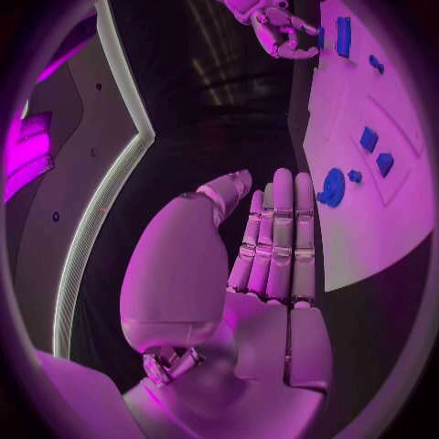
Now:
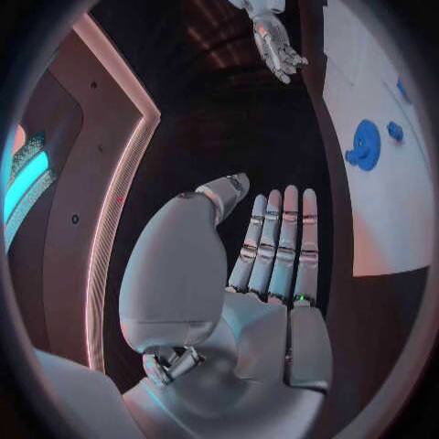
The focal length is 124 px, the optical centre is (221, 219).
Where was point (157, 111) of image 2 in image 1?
[152, 131]
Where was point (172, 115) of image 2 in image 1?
[165, 139]
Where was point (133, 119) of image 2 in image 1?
[128, 133]
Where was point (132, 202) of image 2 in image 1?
[115, 216]
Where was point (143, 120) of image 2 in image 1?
[137, 137]
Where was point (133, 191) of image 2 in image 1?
[118, 205]
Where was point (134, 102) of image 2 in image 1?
[132, 117]
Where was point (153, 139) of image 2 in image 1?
[144, 158]
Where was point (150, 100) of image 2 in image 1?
[147, 119]
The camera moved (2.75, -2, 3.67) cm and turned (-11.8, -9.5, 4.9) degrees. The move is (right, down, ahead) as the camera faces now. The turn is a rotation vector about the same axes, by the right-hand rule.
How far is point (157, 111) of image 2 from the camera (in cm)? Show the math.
In image 1: (152, 131)
Lens distortion: too large to triangulate
Estimated depth ≈ 133.5 cm
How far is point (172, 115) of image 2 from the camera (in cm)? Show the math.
In image 1: (165, 139)
Lens distortion: too large to triangulate
Estimated depth ≈ 124.9 cm
